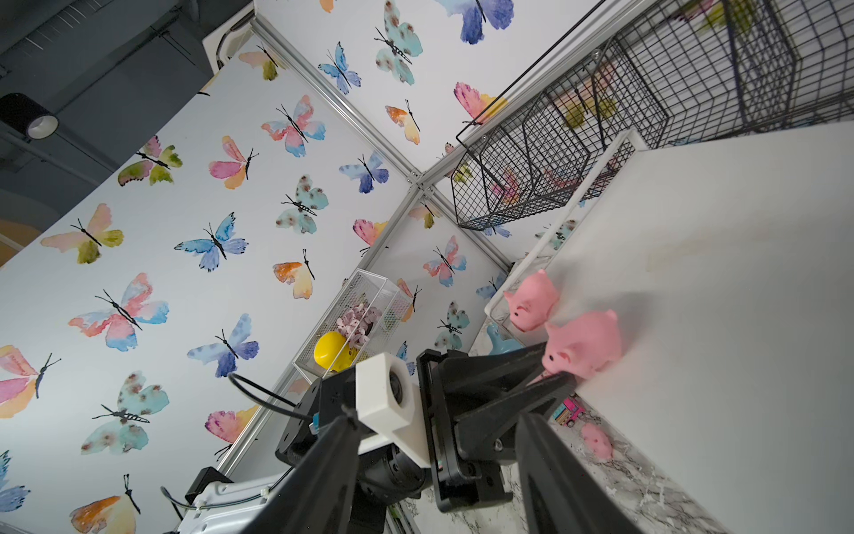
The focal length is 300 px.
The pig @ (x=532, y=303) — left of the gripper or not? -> no
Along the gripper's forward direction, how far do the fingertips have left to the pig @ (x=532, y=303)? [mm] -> 139 millimeters
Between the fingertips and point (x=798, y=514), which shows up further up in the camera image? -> the fingertips
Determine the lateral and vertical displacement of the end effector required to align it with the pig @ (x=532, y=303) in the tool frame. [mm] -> 81 millimeters to the right / 44 millimeters down
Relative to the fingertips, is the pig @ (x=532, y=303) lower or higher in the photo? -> higher
